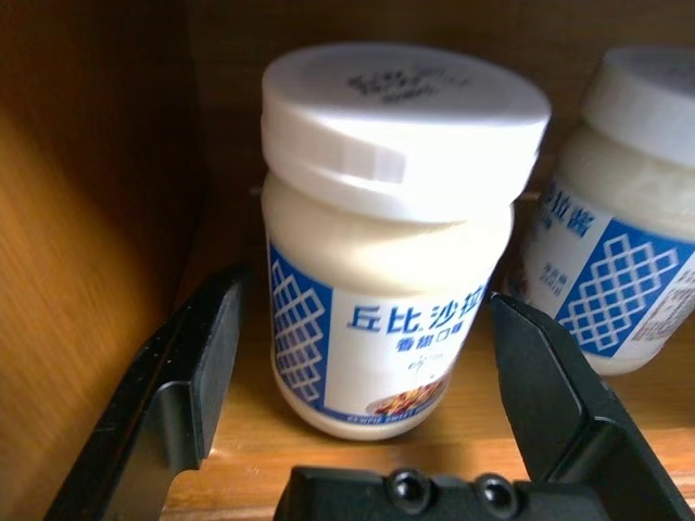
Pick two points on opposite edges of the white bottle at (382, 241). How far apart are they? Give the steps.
Actual span ≈ 5.0 cm
Edge pixels: (267, 239), (505, 245)
Span in the image = √((505 - 267)² + (245 - 239)²) = 238 px
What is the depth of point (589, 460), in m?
0.074
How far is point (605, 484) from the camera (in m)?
0.072
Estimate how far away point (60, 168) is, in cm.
8.7
